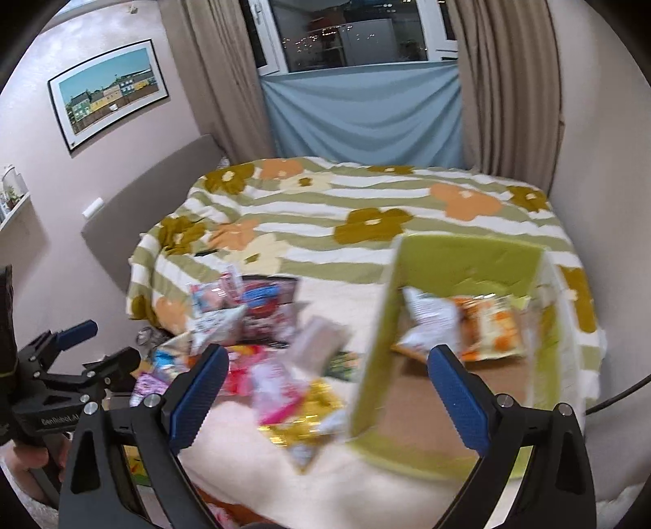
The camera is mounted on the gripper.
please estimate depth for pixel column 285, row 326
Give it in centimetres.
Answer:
39.7
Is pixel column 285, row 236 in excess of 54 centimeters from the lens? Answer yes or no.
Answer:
yes
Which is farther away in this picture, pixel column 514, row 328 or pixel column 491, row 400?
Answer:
pixel column 514, row 328
